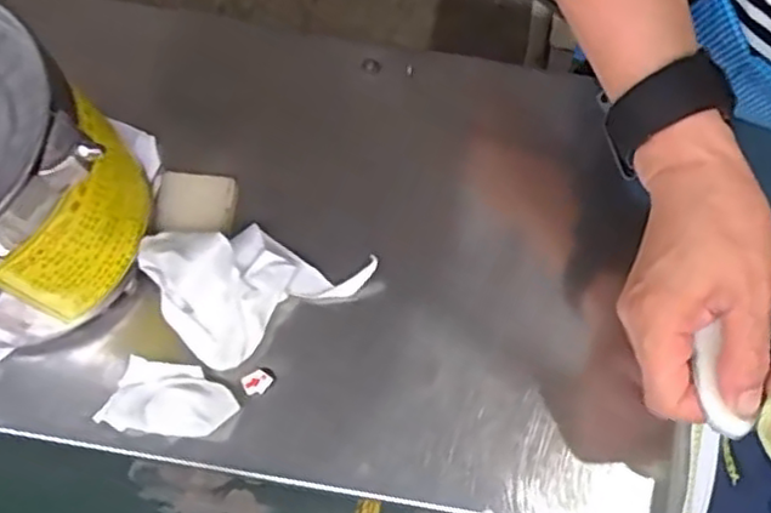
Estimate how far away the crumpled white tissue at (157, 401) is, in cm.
39.8
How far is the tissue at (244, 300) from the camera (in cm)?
41.6
